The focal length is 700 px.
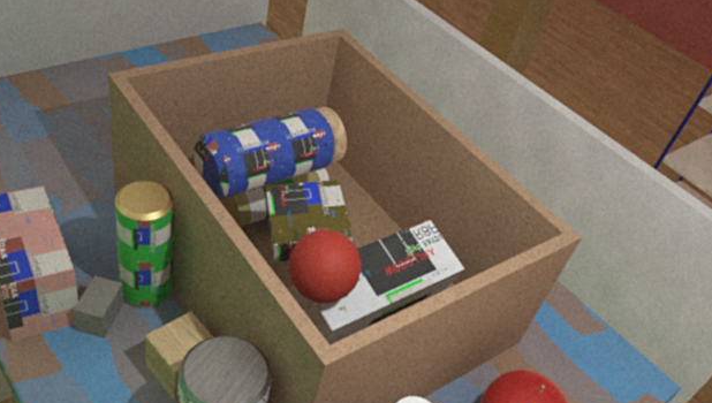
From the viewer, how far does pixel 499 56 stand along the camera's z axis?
1.823m

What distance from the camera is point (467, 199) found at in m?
0.763

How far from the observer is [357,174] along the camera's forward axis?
3.014ft

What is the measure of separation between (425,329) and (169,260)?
27.3 cm

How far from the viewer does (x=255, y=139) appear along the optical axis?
662 mm

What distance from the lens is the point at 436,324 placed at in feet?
1.923

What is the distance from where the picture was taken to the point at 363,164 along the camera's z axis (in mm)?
901

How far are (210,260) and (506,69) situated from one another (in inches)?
21.32

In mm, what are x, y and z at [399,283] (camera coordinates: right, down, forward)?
(42, 80, 673)

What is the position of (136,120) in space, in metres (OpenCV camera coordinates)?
(-0.216, -0.080, 0.685)

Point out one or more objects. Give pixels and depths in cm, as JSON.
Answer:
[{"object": "can", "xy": [145, 242], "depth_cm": 64.9}, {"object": "block", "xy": [98, 306], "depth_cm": 66.6}]

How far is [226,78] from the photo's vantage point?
0.797 meters

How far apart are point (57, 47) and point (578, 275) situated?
799mm

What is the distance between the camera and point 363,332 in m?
0.535

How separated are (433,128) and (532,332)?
10.17 inches
